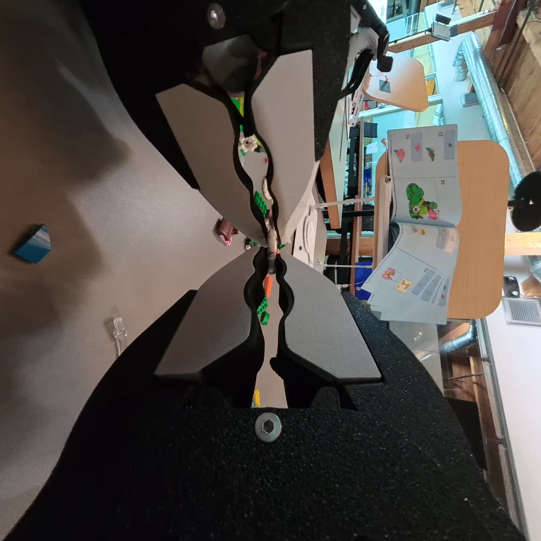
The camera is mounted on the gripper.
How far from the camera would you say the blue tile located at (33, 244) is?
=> 0.096 m
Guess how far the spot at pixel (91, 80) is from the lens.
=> 0.118 m
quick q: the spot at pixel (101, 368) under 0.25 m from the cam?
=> yes
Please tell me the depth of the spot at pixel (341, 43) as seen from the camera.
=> 0.084 m
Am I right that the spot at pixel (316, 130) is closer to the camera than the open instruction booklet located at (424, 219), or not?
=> yes
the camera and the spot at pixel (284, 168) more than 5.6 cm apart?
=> yes
